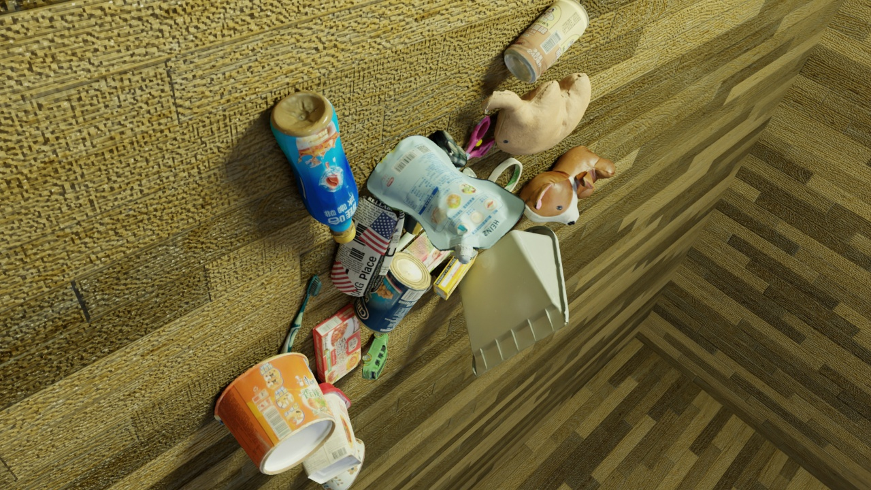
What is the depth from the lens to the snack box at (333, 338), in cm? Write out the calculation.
Edges: (351, 304), (321, 381)
Real size across the view ~ 13.4 cm
Size in pixels = sqrt((351 - 321)**2 + (381 - 304)**2) = 83 px
Focal length ~ 620 px
Depth = focal length * real size / size in pixels = 620 * 13.4 / 83 = 100.1 cm
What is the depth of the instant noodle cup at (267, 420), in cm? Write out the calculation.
Edges: (224, 424), (306, 357)
Real size across the view ~ 15.2 cm
Size in pixels = sqrt((306 - 224)**2 + (424 - 357)**2) = 106 px
Depth = focal length * real size / size in pixels = 620 * 15.2 / 106 = 88.9 cm
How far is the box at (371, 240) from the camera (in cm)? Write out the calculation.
Edges: (386, 205), (346, 294)
Real size across the view ~ 13.4 cm
Size in pixels = sqrt((386 - 346)**2 + (294 - 205)**2) = 98 px
Depth = focal length * real size / size in pixels = 620 * 13.4 / 98 = 84.8 cm
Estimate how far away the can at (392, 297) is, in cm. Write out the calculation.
Edges: (420, 261), (365, 326)
Real size across the view ~ 12.8 cm
Size in pixels = sqrt((420 - 365)**2 + (326 - 261)**2) = 85 px
Depth = focal length * real size / size in pixels = 620 * 12.8 / 85 = 93.4 cm
